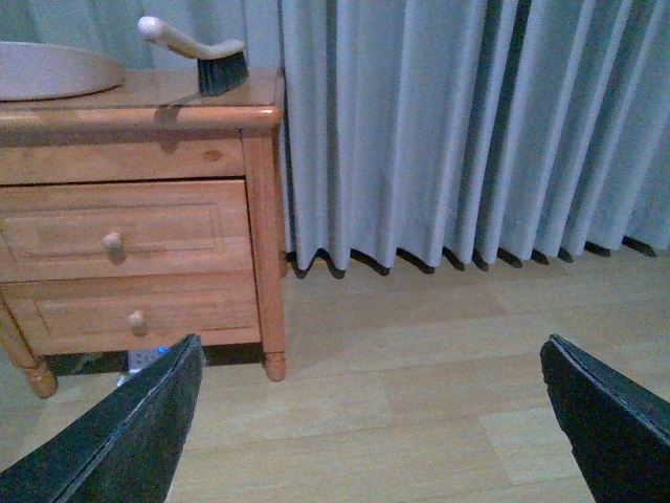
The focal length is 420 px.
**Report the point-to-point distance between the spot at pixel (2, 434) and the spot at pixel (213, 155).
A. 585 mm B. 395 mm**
A

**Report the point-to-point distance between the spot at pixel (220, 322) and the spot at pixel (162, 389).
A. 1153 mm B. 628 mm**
B

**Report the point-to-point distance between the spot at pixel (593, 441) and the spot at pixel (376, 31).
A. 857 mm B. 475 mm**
A

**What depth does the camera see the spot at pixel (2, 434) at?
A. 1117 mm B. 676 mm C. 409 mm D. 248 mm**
B

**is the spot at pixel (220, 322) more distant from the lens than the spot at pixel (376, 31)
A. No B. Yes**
A

